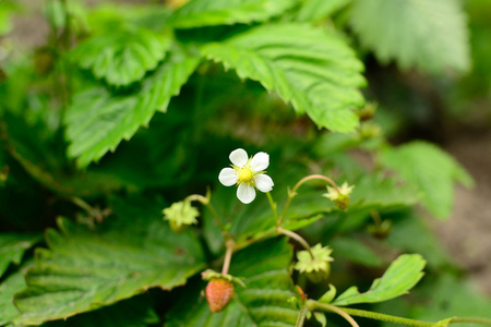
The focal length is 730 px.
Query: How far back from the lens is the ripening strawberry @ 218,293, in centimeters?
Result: The camera sees the ripening strawberry @ 218,293 at a depth of 20.4 cm.
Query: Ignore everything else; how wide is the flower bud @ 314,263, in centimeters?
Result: Side to side, the width of the flower bud @ 314,263 is about 1.1 cm.
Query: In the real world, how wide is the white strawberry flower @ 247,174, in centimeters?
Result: The estimated width of the white strawberry flower @ 247,174 is 1.5 cm.
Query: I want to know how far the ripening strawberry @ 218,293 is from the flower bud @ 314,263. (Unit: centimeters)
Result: The estimated distance from the flower bud @ 314,263 to the ripening strawberry @ 218,293 is 2.9 cm.
